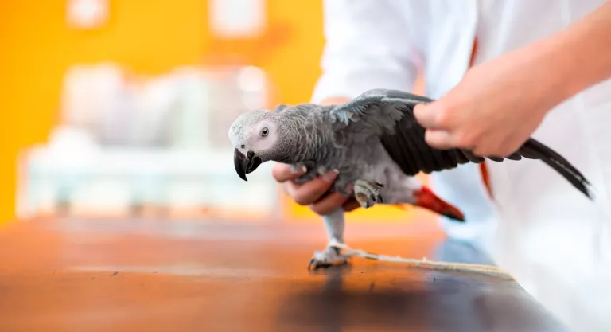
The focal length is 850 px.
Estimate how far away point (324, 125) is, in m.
0.776
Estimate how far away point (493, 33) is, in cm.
91.6
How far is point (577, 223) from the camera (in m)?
0.830
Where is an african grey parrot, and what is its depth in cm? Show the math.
Pixel: (365, 153)
Endpoints: (231, 140), (588, 181)
Size in pixels = √((588 - 231)² + (181 - 140)²) = 359 px
Physical size ≈ 33.0 cm
Depth = focal length × physical size / size in pixels = 850 × 33.0 / 359 = 78.1 cm
